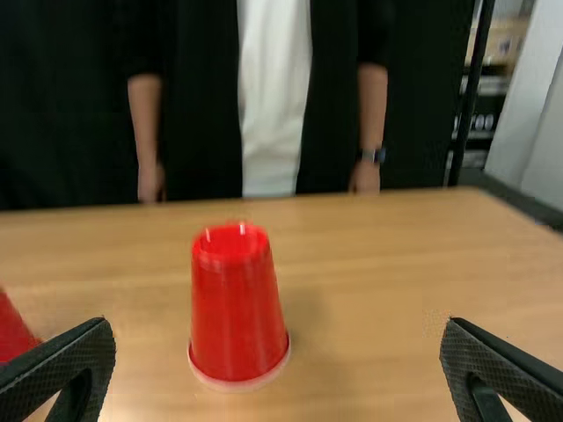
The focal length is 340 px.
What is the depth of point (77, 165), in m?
0.71
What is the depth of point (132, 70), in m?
0.61
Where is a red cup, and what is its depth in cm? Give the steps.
Pixel: (239, 346)
Opposite edges: (225, 226), (243, 389)
Apparent size = √((243 - 225)² + (389 - 226)²) = 164 px
Real size ≈ 13.7 cm
Distance from the camera = focal length · real size / apparent size = 340 · 13.7 / 164 = 28.4 cm
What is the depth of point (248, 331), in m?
0.27
